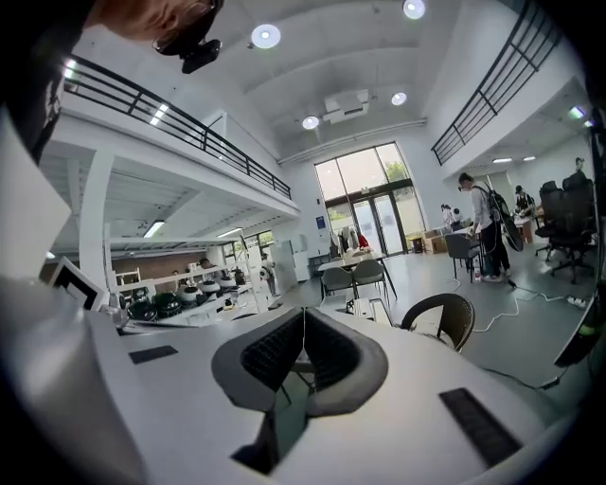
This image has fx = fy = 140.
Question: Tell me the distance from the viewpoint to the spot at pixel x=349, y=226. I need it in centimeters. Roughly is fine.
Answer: 507 cm

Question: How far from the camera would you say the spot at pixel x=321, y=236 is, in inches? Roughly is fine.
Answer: 212 in

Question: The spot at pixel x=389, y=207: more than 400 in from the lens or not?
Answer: nope

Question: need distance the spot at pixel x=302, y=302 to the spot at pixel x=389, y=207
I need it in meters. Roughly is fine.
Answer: 4.55 m

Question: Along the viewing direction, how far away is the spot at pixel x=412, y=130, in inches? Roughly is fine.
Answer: 163 in

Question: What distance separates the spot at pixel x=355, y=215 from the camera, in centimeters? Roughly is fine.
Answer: 526 cm

